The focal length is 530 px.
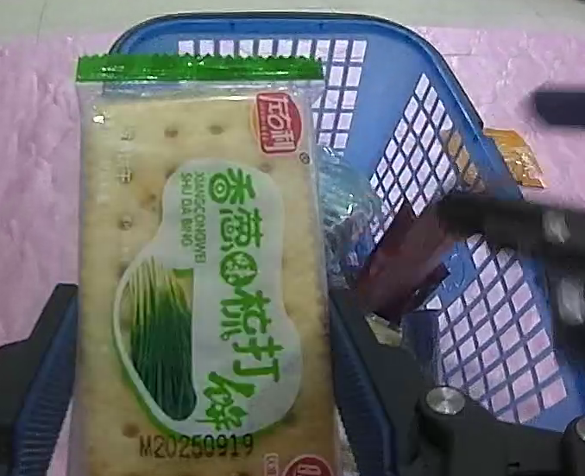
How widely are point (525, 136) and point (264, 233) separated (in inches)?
15.46

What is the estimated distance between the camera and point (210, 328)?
10.9cm

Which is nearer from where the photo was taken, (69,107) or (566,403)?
(566,403)

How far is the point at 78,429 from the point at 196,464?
0.084 ft

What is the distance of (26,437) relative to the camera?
0.244 feet

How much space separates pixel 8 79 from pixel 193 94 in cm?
34.9

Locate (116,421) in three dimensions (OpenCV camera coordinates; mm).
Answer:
(-35, 39, 101)

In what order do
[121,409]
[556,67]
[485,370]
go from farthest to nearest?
[556,67]
[485,370]
[121,409]

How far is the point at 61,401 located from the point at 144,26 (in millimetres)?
212

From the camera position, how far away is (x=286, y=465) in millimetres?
105

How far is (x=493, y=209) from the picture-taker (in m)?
0.158

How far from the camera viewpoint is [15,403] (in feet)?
0.248

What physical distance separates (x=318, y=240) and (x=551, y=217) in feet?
0.235

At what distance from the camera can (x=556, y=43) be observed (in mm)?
547

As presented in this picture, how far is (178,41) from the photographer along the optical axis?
0.260 m

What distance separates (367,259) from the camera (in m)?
0.288

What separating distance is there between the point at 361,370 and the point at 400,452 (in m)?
0.022

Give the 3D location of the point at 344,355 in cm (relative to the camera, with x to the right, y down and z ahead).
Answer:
(1.1, 2.4, 10.8)

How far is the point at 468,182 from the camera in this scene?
24.1 cm

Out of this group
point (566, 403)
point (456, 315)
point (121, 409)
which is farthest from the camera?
point (456, 315)

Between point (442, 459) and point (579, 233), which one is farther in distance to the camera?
point (579, 233)

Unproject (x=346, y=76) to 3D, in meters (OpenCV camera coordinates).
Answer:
(0.033, -0.093, 0.300)

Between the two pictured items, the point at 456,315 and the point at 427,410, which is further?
the point at 456,315
